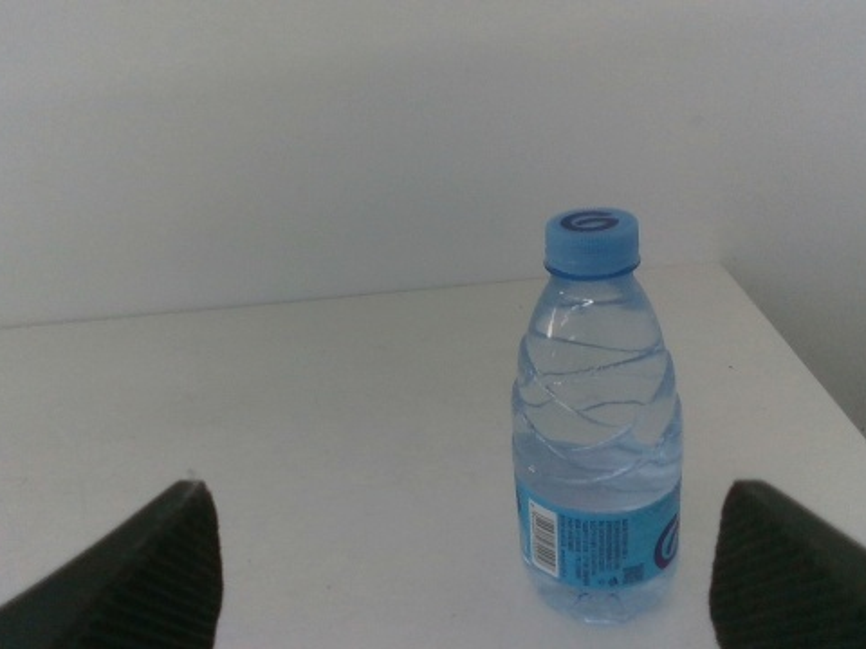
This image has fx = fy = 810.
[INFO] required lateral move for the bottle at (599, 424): Right
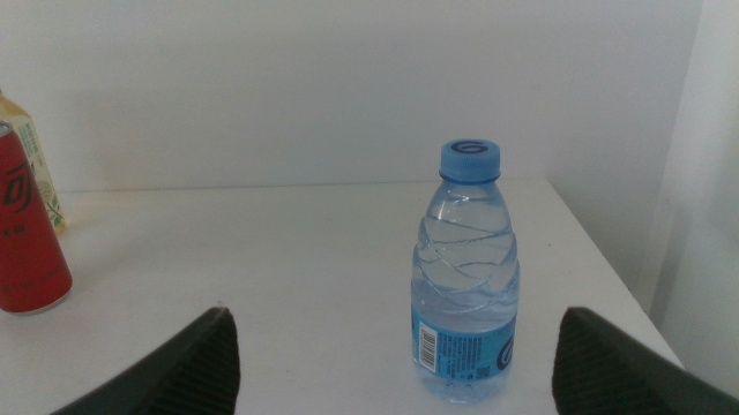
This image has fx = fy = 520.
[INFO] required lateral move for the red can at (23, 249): Left
